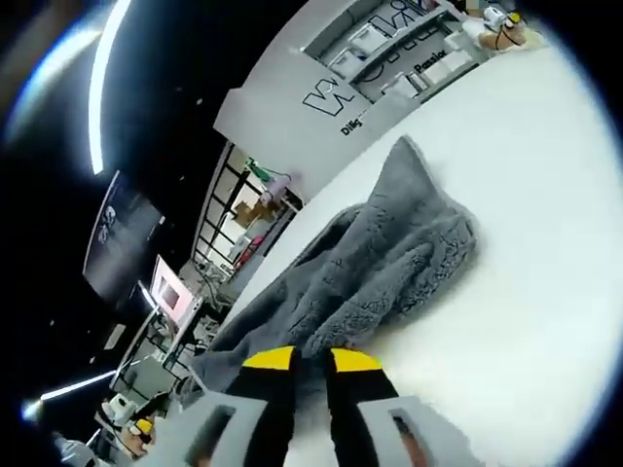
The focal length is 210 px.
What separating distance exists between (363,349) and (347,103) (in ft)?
8.63

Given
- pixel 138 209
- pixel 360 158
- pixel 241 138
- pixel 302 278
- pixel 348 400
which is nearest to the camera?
pixel 348 400

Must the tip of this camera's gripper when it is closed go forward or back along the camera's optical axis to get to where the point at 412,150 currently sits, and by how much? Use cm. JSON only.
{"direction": "forward", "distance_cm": 6.3}

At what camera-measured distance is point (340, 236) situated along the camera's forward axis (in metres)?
0.28

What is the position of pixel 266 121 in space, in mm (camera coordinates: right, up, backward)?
(-640, 1791, -2355)

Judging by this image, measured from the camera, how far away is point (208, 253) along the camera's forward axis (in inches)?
226.38

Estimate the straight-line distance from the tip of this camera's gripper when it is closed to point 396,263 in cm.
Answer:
6.5

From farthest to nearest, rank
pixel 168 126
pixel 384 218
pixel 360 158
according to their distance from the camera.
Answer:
1. pixel 168 126
2. pixel 360 158
3. pixel 384 218

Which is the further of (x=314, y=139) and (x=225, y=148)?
(x=225, y=148)

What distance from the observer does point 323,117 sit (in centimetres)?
217.0

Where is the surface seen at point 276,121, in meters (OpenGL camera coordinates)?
(-0.484, 1.758, -2.335)

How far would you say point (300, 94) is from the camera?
2.03 meters

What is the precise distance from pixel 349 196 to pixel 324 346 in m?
0.44

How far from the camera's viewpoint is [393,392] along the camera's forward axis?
0.06 meters

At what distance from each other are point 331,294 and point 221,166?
4378 millimetres

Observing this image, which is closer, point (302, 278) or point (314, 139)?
point (302, 278)

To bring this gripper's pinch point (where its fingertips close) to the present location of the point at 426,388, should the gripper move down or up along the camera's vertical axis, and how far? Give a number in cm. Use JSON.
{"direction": "down", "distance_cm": 1.9}

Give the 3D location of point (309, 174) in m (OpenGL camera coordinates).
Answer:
(-0.052, 1.080, -2.747)

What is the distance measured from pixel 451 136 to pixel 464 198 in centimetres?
19.1

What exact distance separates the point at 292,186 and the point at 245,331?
2.85m

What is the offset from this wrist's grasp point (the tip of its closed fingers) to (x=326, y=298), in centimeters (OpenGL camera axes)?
(-0.2, 2.2, -1.5)

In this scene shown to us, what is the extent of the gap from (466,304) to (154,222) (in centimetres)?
85.6

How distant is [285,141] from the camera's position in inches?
98.40

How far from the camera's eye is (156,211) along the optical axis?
58.5 cm

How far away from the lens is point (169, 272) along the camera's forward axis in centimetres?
65.1

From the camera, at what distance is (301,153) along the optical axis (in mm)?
2569

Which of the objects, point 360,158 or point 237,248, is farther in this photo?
point 237,248
